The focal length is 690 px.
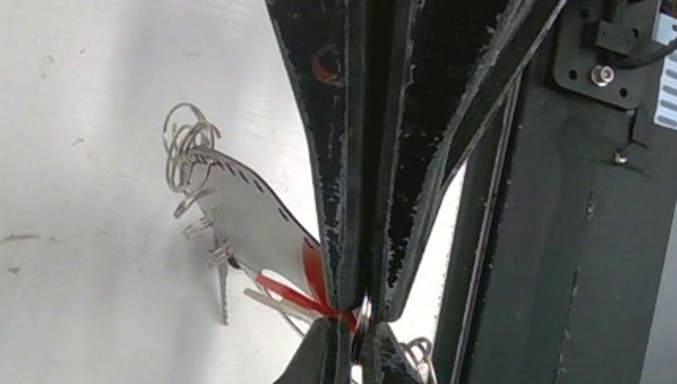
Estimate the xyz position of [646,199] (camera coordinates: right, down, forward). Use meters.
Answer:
(0.207, 0.005, 0.453)

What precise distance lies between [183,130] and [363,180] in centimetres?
27.2

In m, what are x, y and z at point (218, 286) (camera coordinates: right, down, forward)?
(-0.065, 0.052, 0.372)

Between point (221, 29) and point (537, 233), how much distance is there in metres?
0.225

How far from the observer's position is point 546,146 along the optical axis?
433mm

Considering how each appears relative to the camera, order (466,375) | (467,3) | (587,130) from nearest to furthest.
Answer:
(467,3)
(466,375)
(587,130)

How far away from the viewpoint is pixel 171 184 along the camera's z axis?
36.5cm

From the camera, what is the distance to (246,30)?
0.382 metres

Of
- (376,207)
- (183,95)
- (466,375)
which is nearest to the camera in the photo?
(376,207)

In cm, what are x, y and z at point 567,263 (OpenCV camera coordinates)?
(14.8, 4.6, 43.5)

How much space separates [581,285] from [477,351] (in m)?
0.084

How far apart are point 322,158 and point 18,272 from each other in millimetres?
283

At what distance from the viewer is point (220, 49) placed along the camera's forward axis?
37.7cm

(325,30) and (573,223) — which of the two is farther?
(573,223)

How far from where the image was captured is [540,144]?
0.432 metres

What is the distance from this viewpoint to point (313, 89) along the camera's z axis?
10.6 centimetres

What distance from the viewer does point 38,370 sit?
34.4 centimetres

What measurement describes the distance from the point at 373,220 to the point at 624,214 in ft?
1.241

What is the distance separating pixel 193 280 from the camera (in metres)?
0.367

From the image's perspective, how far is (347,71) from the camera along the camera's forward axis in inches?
4.03

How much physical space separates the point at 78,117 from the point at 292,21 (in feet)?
0.932

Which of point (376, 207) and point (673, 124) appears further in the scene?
point (673, 124)

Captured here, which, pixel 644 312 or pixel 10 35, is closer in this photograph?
pixel 10 35
